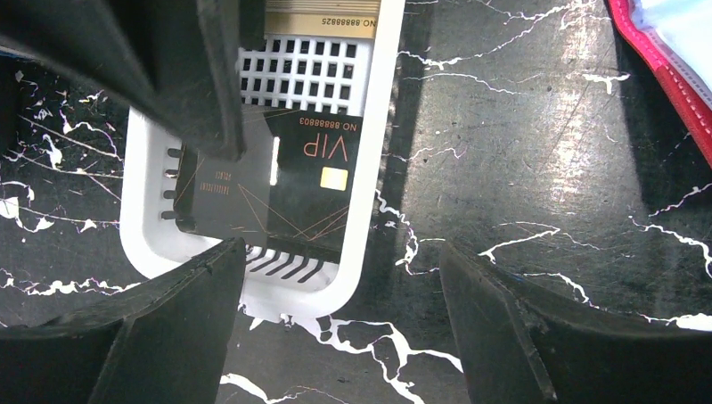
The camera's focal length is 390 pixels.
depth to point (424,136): 17.2 centimetres
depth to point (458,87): 16.8 centimetres
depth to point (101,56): 9.7 centimetres
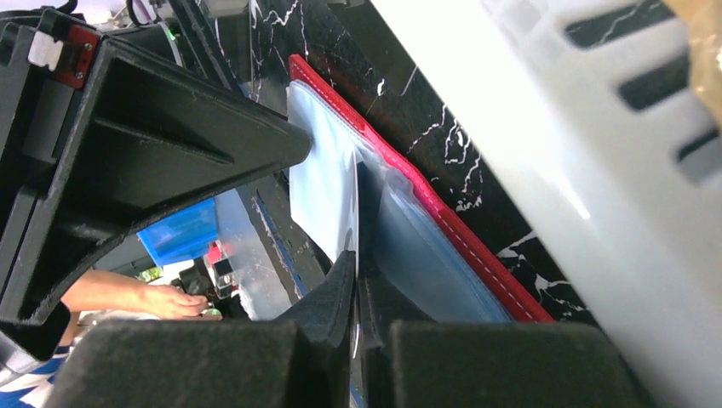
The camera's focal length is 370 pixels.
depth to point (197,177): 14.5 centimetres
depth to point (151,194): 13.9 centimetres
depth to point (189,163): 14.1 centimetres
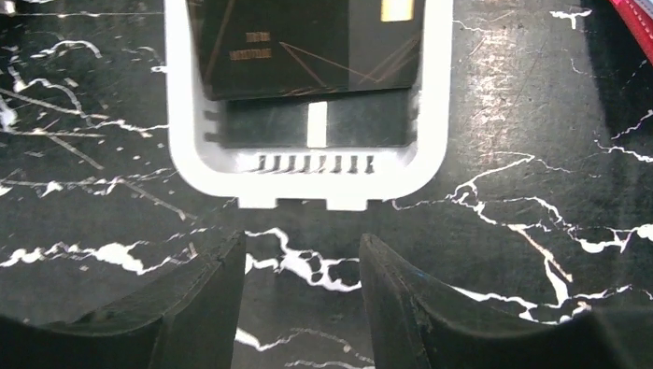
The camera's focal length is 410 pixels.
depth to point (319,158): 18.9 centimetres
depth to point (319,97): 19.4 centimetres
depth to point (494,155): 18.7 centimetres
